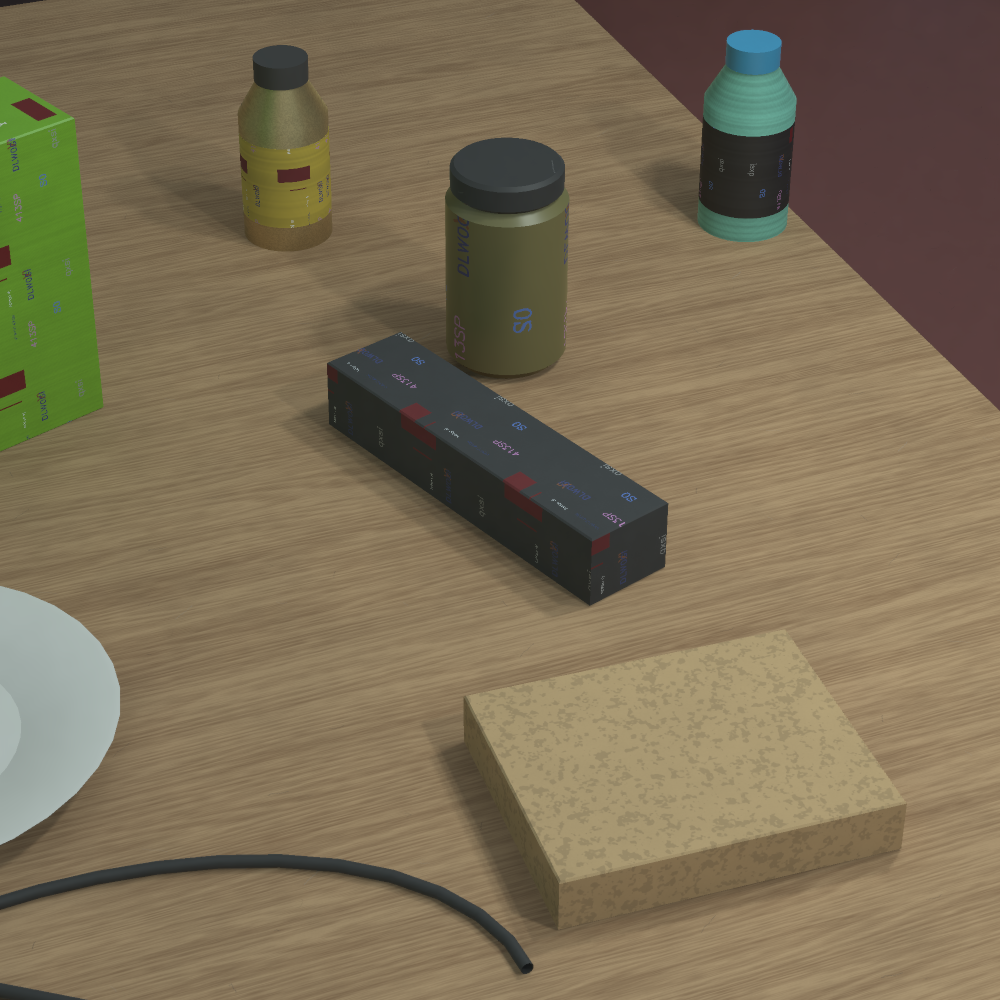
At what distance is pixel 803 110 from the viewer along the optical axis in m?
3.20

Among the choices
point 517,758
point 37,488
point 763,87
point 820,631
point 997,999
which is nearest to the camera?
point 997,999

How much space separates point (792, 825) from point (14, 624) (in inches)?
14.15

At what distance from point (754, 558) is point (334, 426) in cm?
22.9

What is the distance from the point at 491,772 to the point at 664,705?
7.8 centimetres

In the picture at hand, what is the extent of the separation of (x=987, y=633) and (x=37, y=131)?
0.49m

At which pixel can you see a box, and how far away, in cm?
(679,777), 102.1 cm

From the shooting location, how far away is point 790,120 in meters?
1.41

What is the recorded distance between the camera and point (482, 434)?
1.21 metres

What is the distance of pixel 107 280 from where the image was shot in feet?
4.59

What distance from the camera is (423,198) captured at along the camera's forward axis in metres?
1.48

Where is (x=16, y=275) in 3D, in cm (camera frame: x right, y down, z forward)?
(-23.1, -10.7, 121.6)

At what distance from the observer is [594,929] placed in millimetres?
987

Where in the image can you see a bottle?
(284,154)

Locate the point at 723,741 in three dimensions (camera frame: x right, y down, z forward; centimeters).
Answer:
(9.1, 9.9, 104.0)

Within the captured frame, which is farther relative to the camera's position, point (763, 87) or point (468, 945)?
point (763, 87)

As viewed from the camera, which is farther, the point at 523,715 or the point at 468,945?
the point at 523,715

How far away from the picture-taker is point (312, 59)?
163.1 centimetres

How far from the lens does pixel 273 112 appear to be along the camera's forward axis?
54.40 inches
